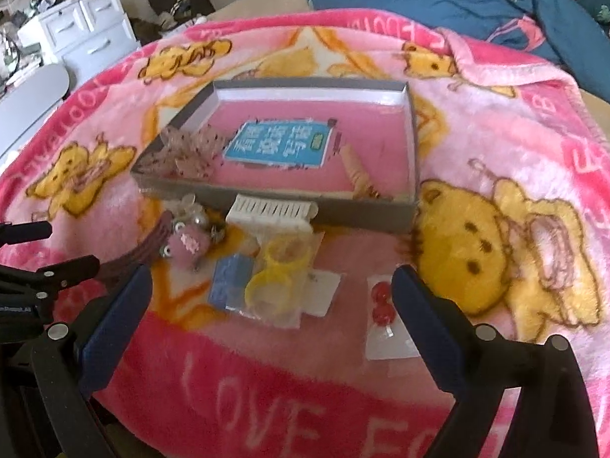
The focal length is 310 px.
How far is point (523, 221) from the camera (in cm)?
21.9
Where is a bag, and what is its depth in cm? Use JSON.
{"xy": [274, 280], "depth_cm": 21.5}
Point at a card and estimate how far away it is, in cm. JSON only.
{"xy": [384, 300], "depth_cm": 19.6}
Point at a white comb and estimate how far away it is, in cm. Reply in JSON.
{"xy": [272, 211], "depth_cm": 25.5}
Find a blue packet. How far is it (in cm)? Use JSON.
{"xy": [230, 280], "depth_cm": 22.3}
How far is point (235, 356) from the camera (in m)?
0.203
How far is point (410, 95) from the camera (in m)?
0.355
